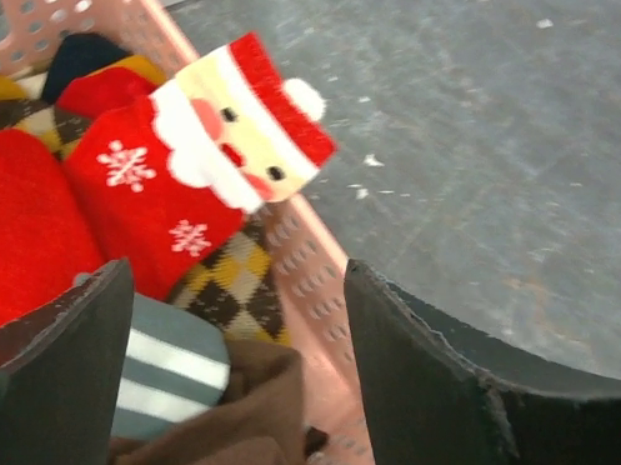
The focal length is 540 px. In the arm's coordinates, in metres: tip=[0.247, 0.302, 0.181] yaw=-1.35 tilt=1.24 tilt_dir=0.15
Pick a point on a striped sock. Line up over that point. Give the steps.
Striped sock: at (173, 376)
Going straight down, the gripper lands at: (202, 313)
Offset right in the picture ≈ -0.012 m
Offset up in the picture ≈ -0.025 m
Picture right, in the arm's axes = (cos(yaw), sin(yaw)) = (cos(-1.35), sin(-1.35)) = (0.219, -0.976)
Picture up, in the arm's axes = (-sin(yaw), cos(yaw)) = (0.976, 0.219)
Move = offset right × picture right + offset up × picture up = -0.012 × (0.219, -0.976) + (-0.025) × (0.976, 0.219) = (-0.027, 0.006) m
New position = tip + move = (0.247, 0.302) + (-0.027, 0.006) = (0.220, 0.308) m
Distance to move = √((-0.027)² + 0.006²) = 0.028 m
Lined up before moving (within 0.02 m)? 0.028 ≥ 0.02, so no
